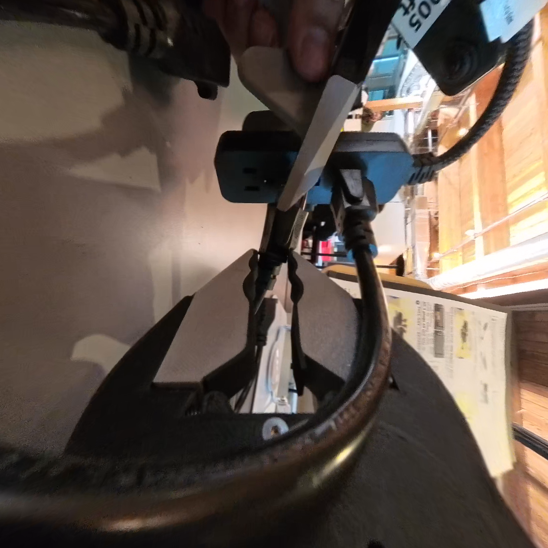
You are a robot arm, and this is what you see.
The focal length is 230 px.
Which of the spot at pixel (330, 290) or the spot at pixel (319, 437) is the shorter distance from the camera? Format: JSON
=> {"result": "spot at pixel (319, 437)"}
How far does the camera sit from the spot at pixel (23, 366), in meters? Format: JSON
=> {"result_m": 0.076}
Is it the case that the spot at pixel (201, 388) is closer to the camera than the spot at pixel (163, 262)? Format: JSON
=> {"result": true}
